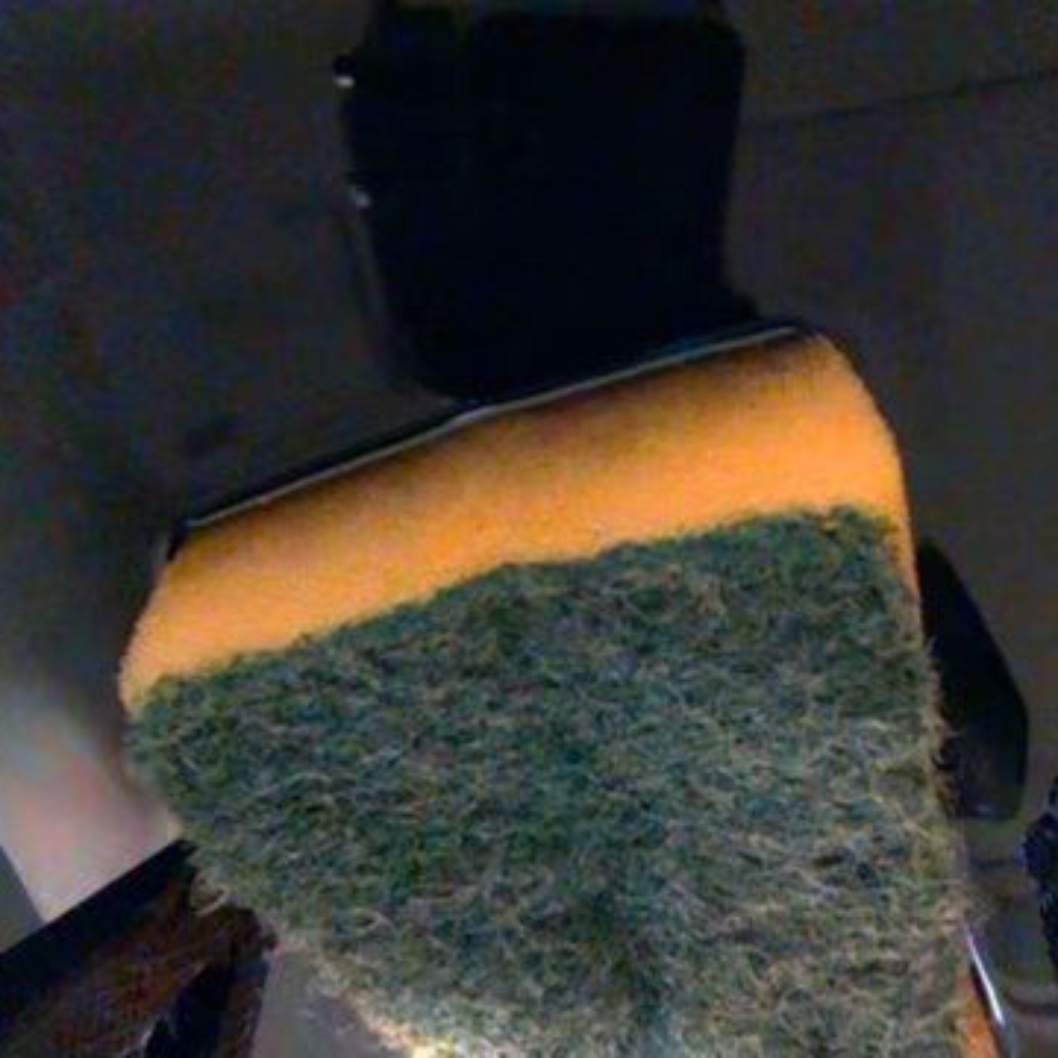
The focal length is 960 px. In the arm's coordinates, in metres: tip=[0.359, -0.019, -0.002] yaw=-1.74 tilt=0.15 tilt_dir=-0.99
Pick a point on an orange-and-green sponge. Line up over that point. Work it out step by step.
Orange-and-green sponge: at (577, 706)
Spot straight below the gripper: (627, 874)
Error right in the picture ≈ -0.005 m
Error up in the picture ≈ 0.030 m
Picture right, in the arm's axes = (cos(yaw), sin(yaw)) = (cos(-1.74), sin(-1.74)) = (-0.168, -0.986)
Picture up, in the arm's axes = (-sin(yaw), cos(yaw)) = (0.986, -0.168)
Move = error right · picture right + error up · picture up = -0.005 · (-0.168, -0.986) + 0.030 · (0.986, -0.168) = (0.030, 0.000) m
Target = tip + move = (0.359, -0.019) + (0.030, 0.000) = (0.389, -0.019) m
Length of the move = √(0.030² + 0.000²) = 0.030 m
Lined up already (within 0.02 m)? 0.030 ≥ 0.02, so no
